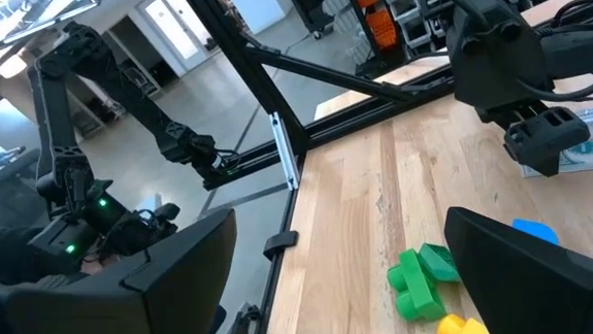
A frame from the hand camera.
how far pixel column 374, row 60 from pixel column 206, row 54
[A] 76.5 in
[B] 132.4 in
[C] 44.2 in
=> B
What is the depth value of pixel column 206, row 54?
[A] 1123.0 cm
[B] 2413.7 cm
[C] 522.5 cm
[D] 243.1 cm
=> C
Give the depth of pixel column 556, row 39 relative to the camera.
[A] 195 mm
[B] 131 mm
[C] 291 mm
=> C
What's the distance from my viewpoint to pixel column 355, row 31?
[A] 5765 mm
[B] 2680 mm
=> B
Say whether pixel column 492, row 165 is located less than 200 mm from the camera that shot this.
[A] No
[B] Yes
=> A
